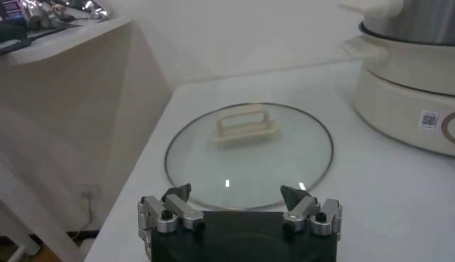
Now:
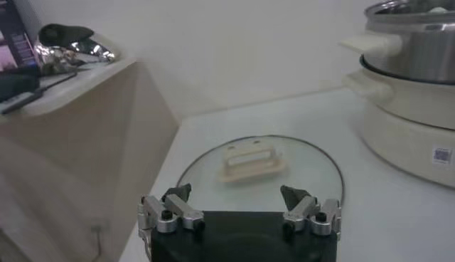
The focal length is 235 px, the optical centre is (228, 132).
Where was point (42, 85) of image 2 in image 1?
[29, 37]
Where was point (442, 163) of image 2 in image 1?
[429, 128]
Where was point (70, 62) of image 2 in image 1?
[60, 17]
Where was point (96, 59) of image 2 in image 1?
[87, 16]
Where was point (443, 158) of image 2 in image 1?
[430, 123]
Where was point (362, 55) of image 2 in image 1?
[362, 22]
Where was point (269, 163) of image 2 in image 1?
[263, 125]
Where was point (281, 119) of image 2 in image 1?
[276, 89]
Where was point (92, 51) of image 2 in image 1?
[84, 7]
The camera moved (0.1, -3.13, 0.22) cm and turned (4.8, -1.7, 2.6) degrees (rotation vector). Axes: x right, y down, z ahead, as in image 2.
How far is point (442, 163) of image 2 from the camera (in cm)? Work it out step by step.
Match in image 1: (429, 128)
Lens distortion: small
With the camera's turn undone = (429, 128) rotated by (-4.8, 1.7, -2.6) degrees = (442, 138)
Parallax in y = 138 - 163 = -25 px
Pixels from centre = 138 - 132 = 6 px
Depth = (focal length * move down - pixels from centre * move ahead) / parallax = (235 * (-3.13) - 6 * 0.22) / (-25) = (-735.55 - 1.32) / (-25) = -736.87 / (-25) = 29.5 cm
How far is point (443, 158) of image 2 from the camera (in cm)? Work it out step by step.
Match in image 1: (430, 123)
Lens distortion: small
With the camera's turn undone = (430, 123) rotated by (-4.8, 1.7, -2.6) degrees = (442, 133)
Parallax in y = 133 - 158 = -25 px
Pixels from centre = 133 - 132 = 1 px
Depth = (focal length * move down - pixels from centre * move ahead) / parallax = (235 * (-3.13) - 1 * 0.22) / (-25) = (-735.55 - 0.22) / (-25) = -735.77 / (-25) = 29.4 cm
